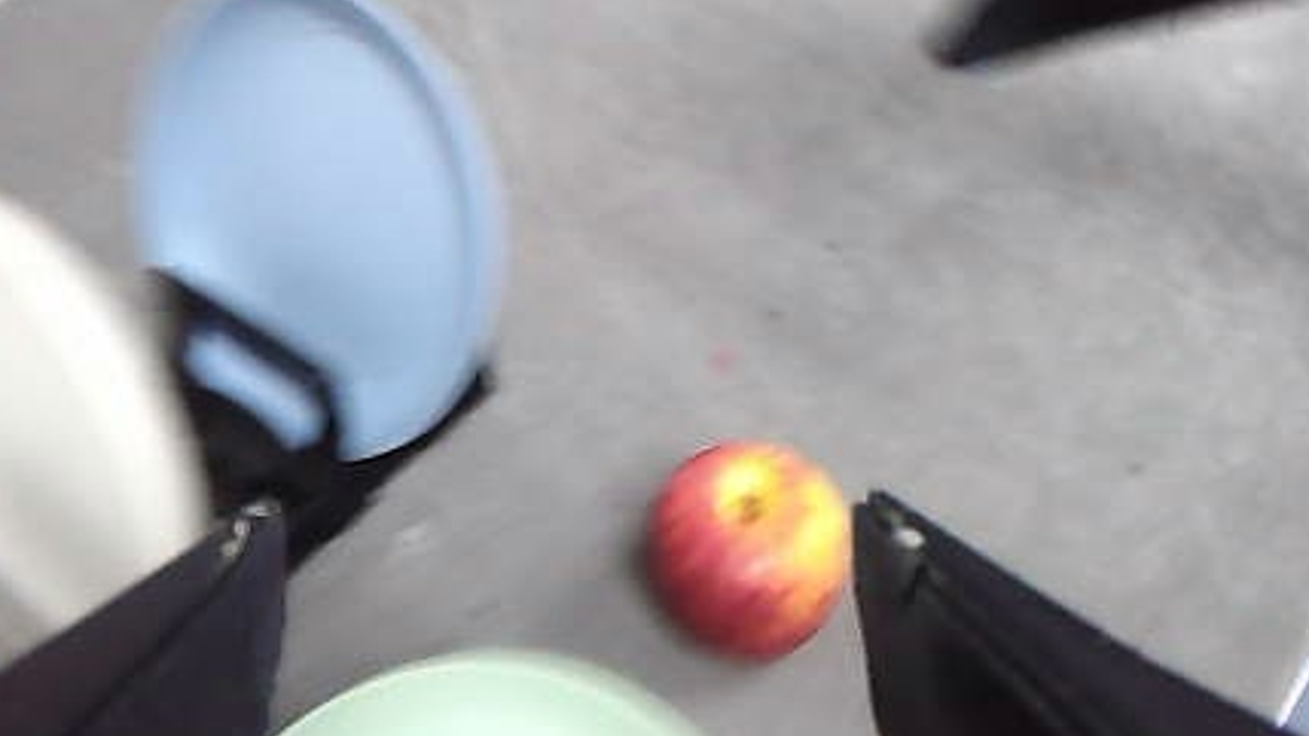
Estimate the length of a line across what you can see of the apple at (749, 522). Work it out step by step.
Physical size ≈ 7.5 cm
Edges: (749, 444), (749, 655)
Apparent size = 655 − 444 = 211 px
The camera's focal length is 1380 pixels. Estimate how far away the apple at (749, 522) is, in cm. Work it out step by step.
Depth = focal length × physical size ÷ apparent size = 1380 × 7.5 ÷ 211 = 49.1 cm
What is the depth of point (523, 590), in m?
0.55
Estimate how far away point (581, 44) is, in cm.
78.0
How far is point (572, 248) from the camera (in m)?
0.67
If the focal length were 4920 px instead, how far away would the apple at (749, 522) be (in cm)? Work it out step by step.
Depth = focal length × physical size ÷ apparent size = 4920 × 7.5 ÷ 211 = 174.9 cm
